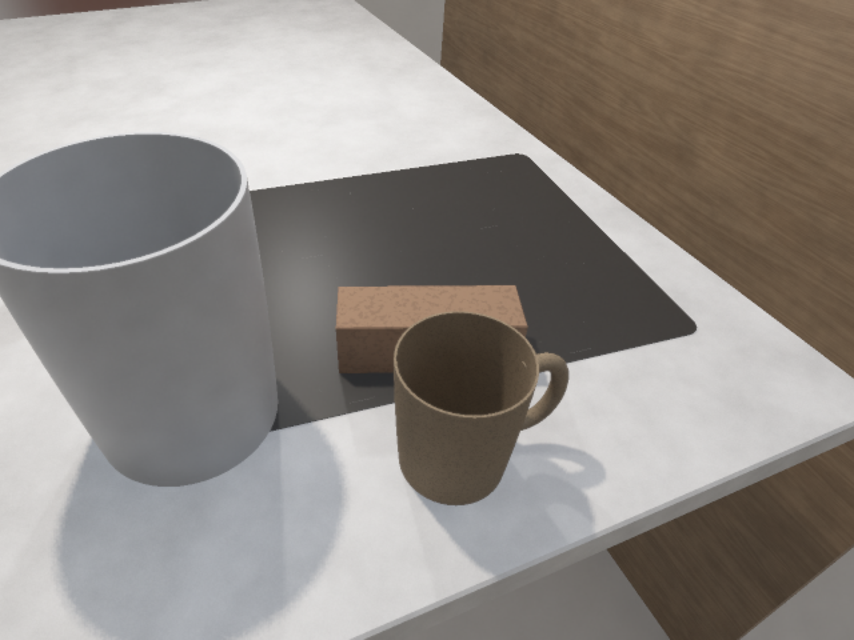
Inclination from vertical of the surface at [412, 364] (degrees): 2
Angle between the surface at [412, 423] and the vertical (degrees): 2
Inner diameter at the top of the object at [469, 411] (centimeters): 7.0
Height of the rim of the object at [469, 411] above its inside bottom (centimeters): 8.3
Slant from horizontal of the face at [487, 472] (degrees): 86
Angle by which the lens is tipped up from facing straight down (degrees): 47
